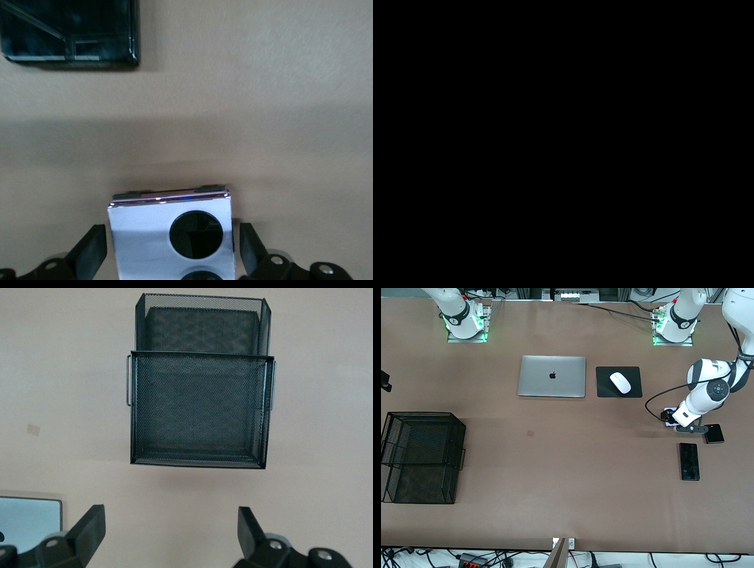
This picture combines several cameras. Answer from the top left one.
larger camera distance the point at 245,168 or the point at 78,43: point at 245,168
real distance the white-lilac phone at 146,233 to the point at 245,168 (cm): 7
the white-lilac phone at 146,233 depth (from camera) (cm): 13
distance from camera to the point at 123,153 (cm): 14
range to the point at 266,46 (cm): 13
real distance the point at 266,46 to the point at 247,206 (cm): 10
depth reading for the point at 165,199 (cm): 13
